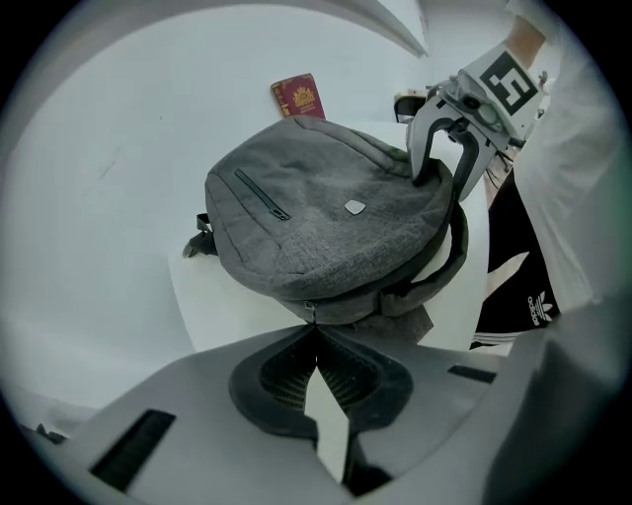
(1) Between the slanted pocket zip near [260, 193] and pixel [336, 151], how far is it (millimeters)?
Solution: About 149 mm
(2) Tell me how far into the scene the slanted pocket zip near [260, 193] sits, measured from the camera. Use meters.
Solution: About 0.224 m
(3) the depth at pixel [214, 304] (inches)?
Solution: About 7.9 in
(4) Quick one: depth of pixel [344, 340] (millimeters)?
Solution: About 80 mm
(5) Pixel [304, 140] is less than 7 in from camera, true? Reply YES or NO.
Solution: NO
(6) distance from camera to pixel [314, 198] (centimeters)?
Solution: About 20.3 cm
